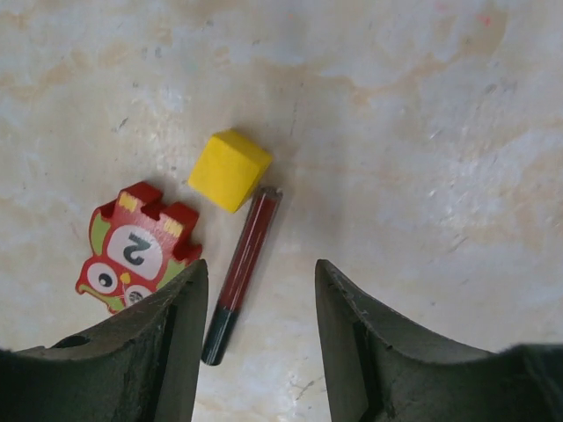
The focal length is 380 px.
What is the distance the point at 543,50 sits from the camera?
5.79 inches

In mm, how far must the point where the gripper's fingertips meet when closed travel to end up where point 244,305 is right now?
64

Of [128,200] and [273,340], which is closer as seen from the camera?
[128,200]

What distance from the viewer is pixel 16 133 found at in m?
0.200

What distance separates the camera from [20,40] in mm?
185

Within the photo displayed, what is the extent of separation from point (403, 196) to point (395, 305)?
5.6 centimetres

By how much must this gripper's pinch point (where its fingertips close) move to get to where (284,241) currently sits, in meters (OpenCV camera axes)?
(0.009, -0.006, 0.041)

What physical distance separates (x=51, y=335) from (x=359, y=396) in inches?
9.19

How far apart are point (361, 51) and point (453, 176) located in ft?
0.217

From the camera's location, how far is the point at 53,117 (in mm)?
194

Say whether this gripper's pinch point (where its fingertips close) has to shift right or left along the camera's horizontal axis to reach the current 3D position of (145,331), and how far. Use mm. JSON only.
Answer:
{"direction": "left", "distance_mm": 20}

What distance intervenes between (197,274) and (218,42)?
0.106 metres

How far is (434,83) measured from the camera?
15.7cm

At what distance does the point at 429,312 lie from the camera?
18.6cm

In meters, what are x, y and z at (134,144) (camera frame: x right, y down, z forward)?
(-0.074, -0.033, 0.190)

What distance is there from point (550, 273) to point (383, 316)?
124 mm

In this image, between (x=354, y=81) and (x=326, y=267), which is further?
(x=354, y=81)

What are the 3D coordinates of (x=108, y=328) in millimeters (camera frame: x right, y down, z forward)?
(-37, 25, 81)

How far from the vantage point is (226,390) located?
0.736 feet

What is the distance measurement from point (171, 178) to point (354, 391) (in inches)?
5.57

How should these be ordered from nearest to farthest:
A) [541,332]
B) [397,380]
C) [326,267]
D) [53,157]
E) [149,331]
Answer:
[397,380] < [149,331] < [326,267] < [541,332] < [53,157]

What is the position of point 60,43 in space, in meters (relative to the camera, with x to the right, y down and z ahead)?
(-0.108, -0.082, 0.181)

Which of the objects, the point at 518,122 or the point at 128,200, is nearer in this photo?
the point at 518,122

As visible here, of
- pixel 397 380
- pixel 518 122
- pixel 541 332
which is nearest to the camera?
pixel 397 380

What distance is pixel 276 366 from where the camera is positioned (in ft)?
0.696

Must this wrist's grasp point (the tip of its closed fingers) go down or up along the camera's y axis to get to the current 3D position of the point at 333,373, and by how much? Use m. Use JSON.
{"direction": "down", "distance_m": 0.025}

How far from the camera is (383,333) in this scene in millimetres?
79
